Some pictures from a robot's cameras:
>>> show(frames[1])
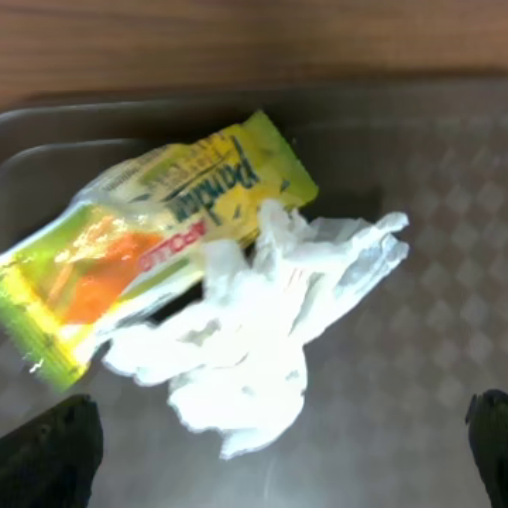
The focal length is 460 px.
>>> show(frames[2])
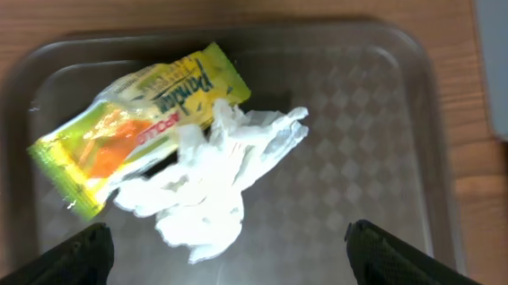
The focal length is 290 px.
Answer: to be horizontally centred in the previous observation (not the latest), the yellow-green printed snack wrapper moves right.
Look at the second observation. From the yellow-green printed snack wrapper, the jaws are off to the right as seen in the photo.
